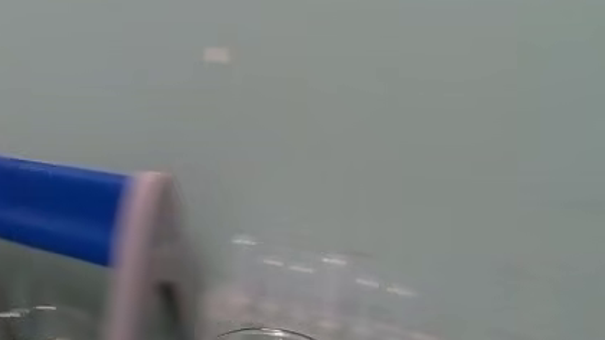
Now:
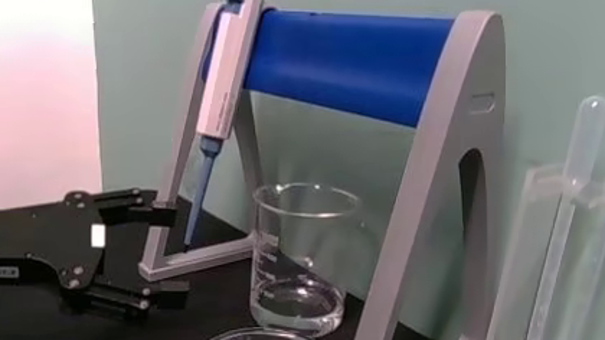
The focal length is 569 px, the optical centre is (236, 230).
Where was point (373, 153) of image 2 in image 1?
[98, 270]
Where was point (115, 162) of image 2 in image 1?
out of view
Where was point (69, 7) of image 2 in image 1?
out of view
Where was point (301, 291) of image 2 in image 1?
out of view
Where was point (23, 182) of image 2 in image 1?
out of view
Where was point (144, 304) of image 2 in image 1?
out of view
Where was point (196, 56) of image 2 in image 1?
out of view
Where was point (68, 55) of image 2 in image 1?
out of view
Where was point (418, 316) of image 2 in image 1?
out of view
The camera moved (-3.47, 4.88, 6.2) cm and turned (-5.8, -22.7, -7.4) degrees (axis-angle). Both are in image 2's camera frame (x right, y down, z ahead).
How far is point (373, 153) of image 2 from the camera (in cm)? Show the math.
Same point in image 1: (98, 270)
Lens distortion: small
With the camera's turn undone = (98, 270) rotated by (5.8, 22.7, 7.4) degrees = (326, 208)
Disparity in y = 208 - 153 = 55 px
Pixels from centre = 208 - 230 = -22 px
Depth = (focal length * move down - pixels from centre * move ahead) / disparity = (569 * 4.88 - (-22) * 6.2) / 55 = (2776.72 - (-136.4)) / 55 = 2913.12 / 55 = 53.0 cm
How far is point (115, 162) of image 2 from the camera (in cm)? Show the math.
Same point in image 1: out of view, so can't triangulate
Estimated depth ~ 102.3 cm
